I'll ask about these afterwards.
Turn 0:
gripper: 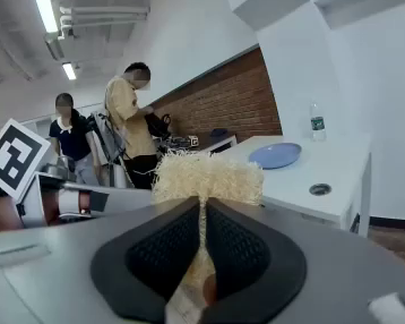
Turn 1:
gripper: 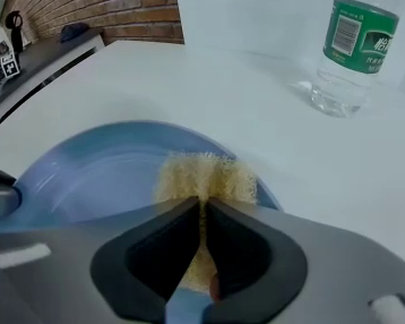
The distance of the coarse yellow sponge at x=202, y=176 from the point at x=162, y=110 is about twelve centimetres.
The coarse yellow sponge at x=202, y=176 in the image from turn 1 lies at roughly twelve centimetres from the camera.
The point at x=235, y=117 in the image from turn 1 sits eighteen centimetres from the camera.
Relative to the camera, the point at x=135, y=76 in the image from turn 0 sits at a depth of one hundred twenty-one centimetres.
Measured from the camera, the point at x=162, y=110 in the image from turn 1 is twenty-one centimetres away.
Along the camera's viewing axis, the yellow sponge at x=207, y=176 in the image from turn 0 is twelve centimetres out.
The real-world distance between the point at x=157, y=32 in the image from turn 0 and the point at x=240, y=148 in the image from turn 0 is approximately two hundred thirteen centimetres.
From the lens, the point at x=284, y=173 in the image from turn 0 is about sixty-four centimetres away.
